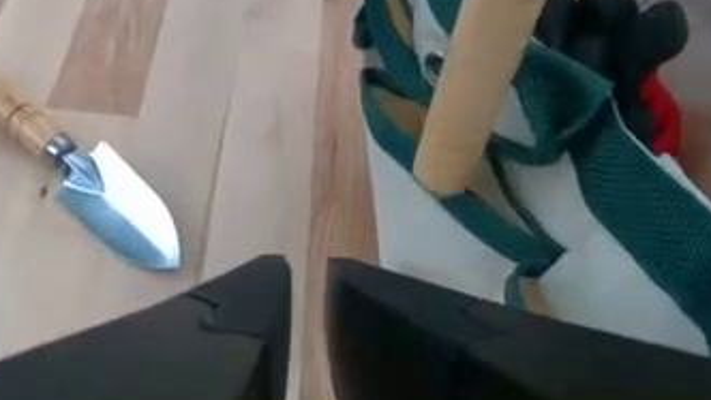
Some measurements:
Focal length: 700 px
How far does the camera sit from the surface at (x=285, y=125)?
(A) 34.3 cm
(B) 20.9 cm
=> (A)
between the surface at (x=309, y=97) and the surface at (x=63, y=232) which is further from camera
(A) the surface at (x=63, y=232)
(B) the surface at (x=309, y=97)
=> (B)
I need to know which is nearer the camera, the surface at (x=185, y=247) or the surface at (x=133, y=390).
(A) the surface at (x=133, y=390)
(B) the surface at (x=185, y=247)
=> (A)
